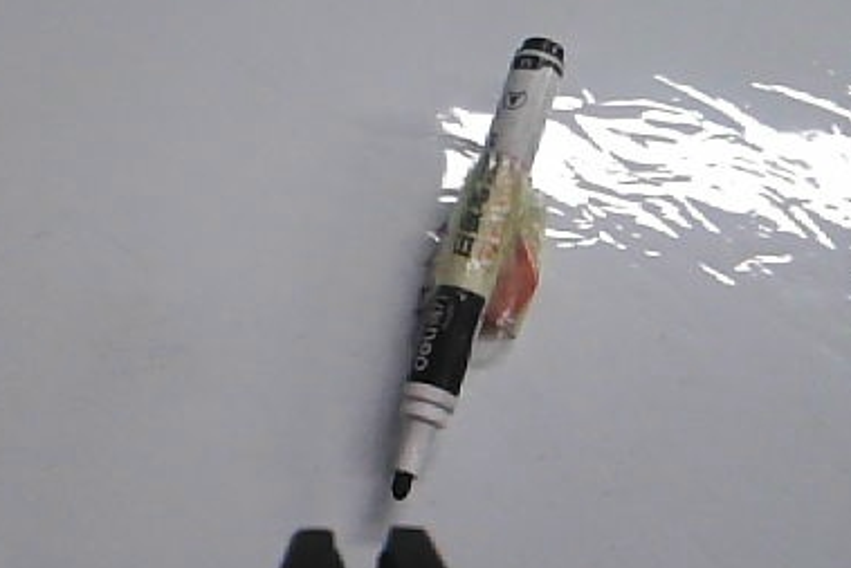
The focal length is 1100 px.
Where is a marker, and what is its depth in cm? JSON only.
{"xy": [481, 232], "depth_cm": 29.8}
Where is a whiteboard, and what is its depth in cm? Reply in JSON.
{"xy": [66, 115], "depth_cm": 33.0}
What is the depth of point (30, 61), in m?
0.34
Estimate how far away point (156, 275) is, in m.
0.31
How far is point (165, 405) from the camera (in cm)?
30.1
